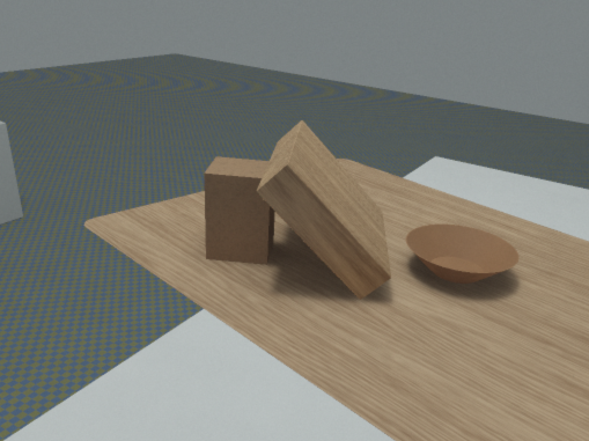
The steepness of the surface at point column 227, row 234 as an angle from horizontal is 90 deg.
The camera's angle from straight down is 67 deg.
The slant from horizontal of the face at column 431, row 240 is 43 deg.
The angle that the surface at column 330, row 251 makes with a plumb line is 0 deg.
